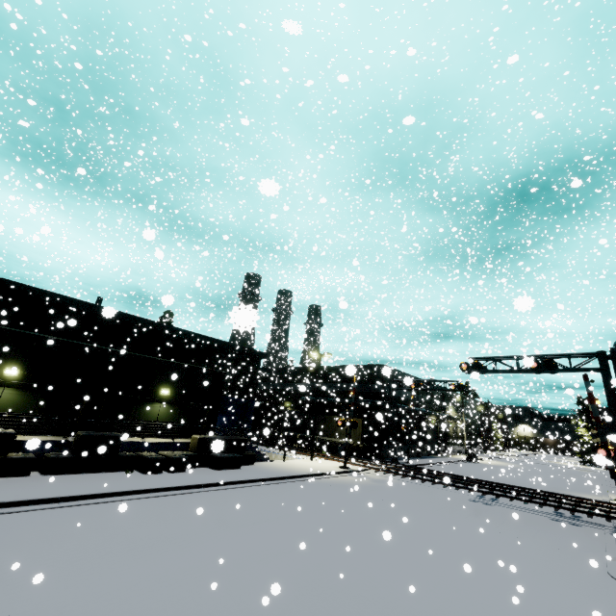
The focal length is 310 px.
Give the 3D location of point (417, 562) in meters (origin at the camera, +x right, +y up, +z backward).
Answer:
(3.45, -8.04, -9.73)

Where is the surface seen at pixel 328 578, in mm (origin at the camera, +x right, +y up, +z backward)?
(548, -7175, -8156)

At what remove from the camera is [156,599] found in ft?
21.6

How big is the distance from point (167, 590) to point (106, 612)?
1.26 metres

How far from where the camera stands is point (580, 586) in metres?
9.26

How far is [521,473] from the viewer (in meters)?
38.8

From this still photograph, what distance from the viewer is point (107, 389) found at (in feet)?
56.1

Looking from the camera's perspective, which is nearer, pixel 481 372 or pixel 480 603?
pixel 480 603

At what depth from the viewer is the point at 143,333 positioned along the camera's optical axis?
28328mm

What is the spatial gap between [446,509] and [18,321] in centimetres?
3038

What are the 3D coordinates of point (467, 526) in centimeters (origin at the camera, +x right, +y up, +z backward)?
(732, -1002, -1416)

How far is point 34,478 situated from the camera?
13414 millimetres

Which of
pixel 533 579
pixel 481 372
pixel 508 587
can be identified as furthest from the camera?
pixel 481 372

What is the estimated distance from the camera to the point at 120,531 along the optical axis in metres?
9.70

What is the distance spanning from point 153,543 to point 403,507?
12414 millimetres

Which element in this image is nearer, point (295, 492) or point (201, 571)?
point (201, 571)

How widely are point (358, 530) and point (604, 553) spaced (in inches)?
394

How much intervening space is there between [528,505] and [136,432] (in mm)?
25056

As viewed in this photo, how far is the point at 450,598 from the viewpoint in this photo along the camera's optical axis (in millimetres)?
7840

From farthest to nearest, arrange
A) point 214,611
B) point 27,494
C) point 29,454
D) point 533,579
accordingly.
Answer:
point 29,454
point 27,494
point 533,579
point 214,611

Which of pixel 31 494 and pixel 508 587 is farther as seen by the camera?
pixel 31 494

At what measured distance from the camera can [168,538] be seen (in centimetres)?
957

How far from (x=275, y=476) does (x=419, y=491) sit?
9858 millimetres
